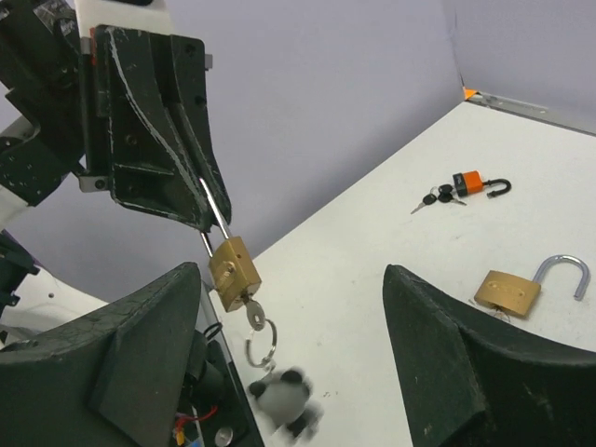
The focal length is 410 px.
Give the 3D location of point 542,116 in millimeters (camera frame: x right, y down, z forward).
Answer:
(461, -201, 754)

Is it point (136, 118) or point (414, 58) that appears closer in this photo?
point (136, 118)

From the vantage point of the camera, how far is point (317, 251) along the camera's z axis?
78.1 cm

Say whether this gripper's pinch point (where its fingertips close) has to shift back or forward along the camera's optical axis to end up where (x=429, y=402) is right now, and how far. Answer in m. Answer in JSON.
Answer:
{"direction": "back", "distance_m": 0.052}

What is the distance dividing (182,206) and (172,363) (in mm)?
115

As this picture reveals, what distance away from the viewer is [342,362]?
0.586 m

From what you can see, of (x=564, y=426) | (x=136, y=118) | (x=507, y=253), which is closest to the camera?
(x=564, y=426)

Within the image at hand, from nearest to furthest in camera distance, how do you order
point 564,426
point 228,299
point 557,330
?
point 564,426 → point 228,299 → point 557,330

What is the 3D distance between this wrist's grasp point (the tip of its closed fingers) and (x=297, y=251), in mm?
659

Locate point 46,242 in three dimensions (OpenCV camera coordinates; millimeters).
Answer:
(-454, 34, 724)

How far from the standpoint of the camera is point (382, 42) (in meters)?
0.808

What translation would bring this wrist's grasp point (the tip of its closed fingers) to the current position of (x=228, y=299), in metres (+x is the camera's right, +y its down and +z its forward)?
(-0.030, 0.018, 0.041)

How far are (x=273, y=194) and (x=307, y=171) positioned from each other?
3.49 inches

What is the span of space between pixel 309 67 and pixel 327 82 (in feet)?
0.162

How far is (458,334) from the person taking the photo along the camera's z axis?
82mm

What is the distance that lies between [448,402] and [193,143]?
0.598 ft

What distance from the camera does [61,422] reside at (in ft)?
0.205

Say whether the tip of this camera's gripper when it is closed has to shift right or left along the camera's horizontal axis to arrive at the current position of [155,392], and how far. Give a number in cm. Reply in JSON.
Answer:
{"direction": "left", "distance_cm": 3.4}

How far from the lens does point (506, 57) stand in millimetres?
768

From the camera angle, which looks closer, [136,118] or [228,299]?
[228,299]

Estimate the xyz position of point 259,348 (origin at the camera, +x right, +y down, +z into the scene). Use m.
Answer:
(-0.065, 0.211, 0.680)

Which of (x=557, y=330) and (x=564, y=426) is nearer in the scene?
(x=564, y=426)

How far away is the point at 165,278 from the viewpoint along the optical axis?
0.410ft

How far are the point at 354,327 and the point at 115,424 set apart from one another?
567 mm

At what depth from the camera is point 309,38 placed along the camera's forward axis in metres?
0.748

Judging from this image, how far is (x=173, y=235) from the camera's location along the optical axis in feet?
2.683

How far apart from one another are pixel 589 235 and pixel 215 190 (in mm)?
550
